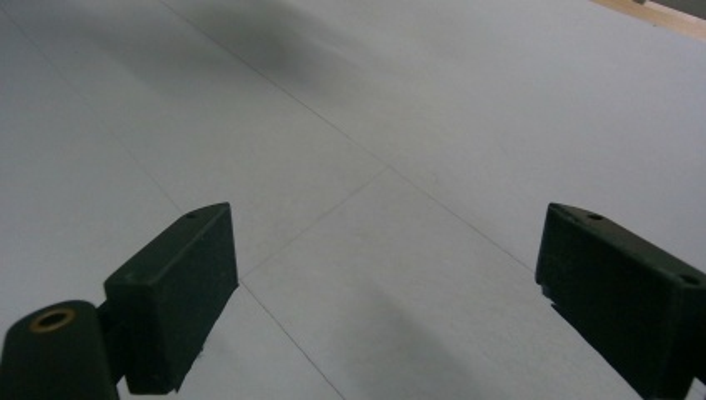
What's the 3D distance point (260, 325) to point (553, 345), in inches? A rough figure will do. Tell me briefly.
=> Point (553, 345) lies at a distance from point (260, 325) of about 5 in.
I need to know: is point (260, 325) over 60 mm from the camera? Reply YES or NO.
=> YES
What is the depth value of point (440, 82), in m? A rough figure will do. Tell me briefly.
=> Measured from the camera, point (440, 82) is 0.24 m away.
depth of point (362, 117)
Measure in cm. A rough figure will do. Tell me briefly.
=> The range from the camera to point (362, 117) is 22 cm.
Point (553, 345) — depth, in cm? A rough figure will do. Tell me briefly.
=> In this image, the depth of point (553, 345) is roughly 14 cm.
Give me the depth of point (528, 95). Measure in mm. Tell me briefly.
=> Point (528, 95) has a depth from the camera of 239 mm.
